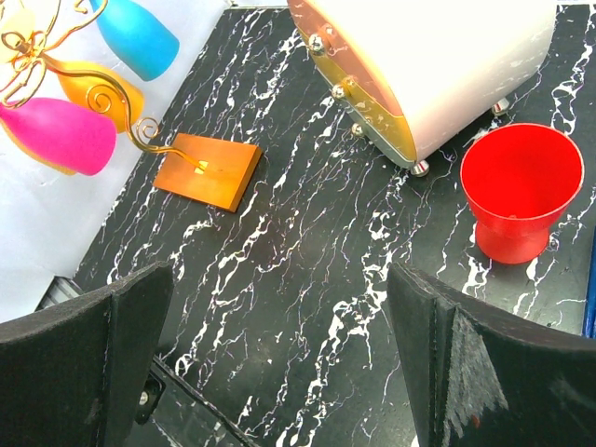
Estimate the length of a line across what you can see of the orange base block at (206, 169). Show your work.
Physical span ≈ 11.9 cm
Endpoints: (197, 199), (217, 139)
Apparent span = √((217 − 197)² + (199 − 139)²) = 63 px
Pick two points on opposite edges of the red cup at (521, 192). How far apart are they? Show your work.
Physical span ≈ 8.3 cm
Endpoints: (463, 159), (560, 215)
Apparent span = √((560 − 463)² + (215 − 159)²) = 112 px
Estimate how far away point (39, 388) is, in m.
0.069
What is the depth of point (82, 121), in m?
0.421
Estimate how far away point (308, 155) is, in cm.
59.0
